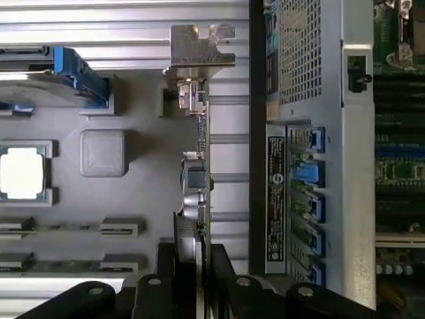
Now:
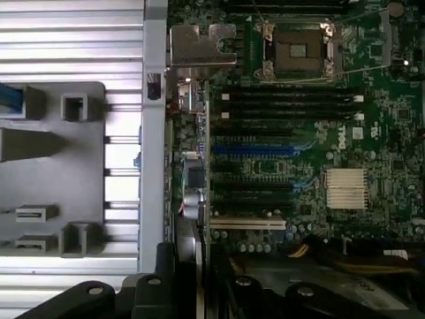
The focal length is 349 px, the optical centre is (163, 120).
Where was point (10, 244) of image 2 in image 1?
[92, 266]
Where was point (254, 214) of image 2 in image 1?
[388, 228]
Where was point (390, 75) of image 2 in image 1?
out of view
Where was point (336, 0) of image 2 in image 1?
out of view
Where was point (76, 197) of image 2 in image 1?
[167, 208]
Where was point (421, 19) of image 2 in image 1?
out of view
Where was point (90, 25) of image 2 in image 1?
[178, 0]
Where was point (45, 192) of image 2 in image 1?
[130, 202]
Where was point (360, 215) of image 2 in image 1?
out of view
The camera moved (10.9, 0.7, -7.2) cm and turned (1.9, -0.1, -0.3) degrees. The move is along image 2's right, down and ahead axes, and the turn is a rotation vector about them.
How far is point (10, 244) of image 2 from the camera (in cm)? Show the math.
Same point in image 1: (92, 266)
Lens distortion: small
Without the rotation = (92, 266) rotated by (-1.9, 0.1, 0.3) degrees = (91, 279)
Shift in x = 91 − 10 = 81 px
Pixels from centre = 91 − 163 = -72 px
Depth = (focal length × move right − pixels from centre × move ahead) / shift = (349 × 10.9 − (-72) × (-7.2)) / 81 = (3804.1 − 518.4) / 81 = 3285.7 / 81 = 40.6 cm
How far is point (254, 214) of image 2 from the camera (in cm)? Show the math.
Same point in image 1: (388, 228)
Lens distortion: small
Without the rotation = (388, 228) rotated by (-1.9, 0.1, 0.3) degrees = (391, 242)
Shift in x = 391 − 254 = 137 px
Pixels from centre = 391 − 163 = 228 px
Depth = (focal length × move right − pixels from centre × move ahead) / shift = (349 × 10.9 − 228 × (-7.2)) / 137 = (3804.1 − (-1641.6)) / 137 = 5445.7 / 137 = 39.7 cm
